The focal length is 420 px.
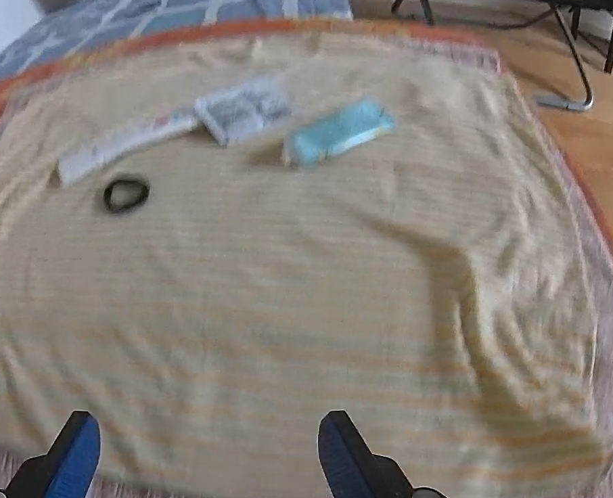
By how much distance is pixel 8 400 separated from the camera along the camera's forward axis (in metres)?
0.19

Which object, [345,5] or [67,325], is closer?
[67,325]

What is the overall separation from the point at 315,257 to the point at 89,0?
1320mm

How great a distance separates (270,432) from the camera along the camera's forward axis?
0.19 meters

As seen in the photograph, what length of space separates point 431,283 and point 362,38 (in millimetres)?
345

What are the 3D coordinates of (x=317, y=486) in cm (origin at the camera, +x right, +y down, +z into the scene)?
(1.0, 10.9, 17.2)

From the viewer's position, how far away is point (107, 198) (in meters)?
0.30

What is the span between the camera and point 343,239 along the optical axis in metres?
0.26

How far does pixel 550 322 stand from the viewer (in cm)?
22.3

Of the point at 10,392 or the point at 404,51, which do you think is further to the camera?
the point at 404,51

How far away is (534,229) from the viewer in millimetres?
273

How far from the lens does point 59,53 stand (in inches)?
27.09

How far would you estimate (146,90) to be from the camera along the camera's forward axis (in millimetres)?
408

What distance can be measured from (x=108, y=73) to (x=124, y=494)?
1.542 ft

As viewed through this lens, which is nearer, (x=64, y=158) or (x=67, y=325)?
(x=67, y=325)

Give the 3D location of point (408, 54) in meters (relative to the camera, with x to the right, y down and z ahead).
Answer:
(0.127, -0.224, 0.436)

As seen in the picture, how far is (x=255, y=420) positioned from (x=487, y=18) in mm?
1826

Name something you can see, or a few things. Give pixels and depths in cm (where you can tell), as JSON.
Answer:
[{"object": "light-blue tube", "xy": [336, 133], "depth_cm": 31.8}, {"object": "printed paper packet", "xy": [241, 111], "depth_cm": 34.4}, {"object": "black ring", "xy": [124, 194]}, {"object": "white tube", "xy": [120, 143], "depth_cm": 32.5}]
